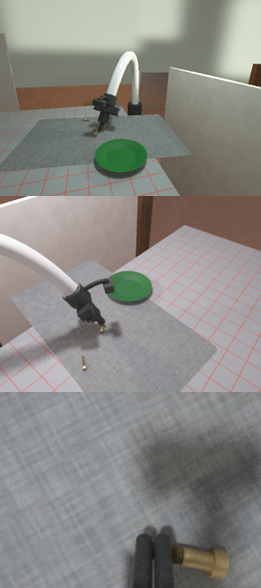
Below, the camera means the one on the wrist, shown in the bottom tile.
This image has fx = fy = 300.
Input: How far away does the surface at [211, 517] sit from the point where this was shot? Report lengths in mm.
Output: 132 millimeters.
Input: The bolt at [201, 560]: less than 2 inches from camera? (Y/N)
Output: N.
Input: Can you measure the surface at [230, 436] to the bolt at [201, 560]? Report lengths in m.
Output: 0.057 meters.
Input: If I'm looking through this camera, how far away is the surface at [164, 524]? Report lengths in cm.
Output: 13.1 centimeters.
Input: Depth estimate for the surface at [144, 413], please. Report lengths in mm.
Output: 129 millimeters.
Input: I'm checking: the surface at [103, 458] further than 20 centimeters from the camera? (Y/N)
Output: N.
